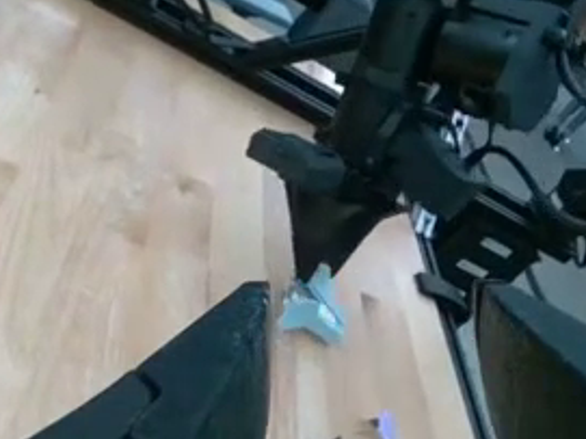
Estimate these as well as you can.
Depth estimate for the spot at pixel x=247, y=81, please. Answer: Around 73.2 centimetres.
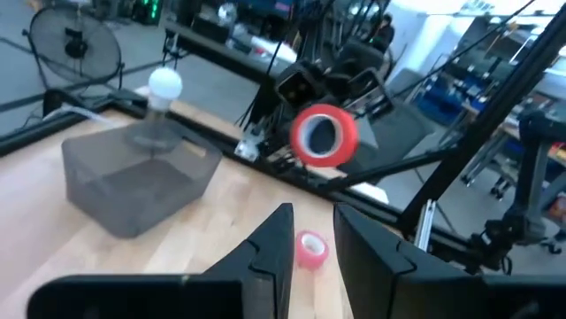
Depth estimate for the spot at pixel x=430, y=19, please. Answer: Around 335.3 centimetres.
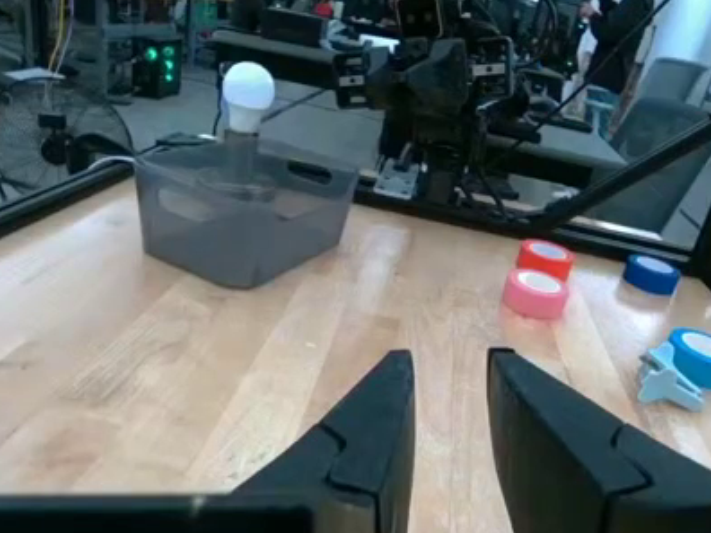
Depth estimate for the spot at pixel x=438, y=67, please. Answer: Around 53.2 centimetres.
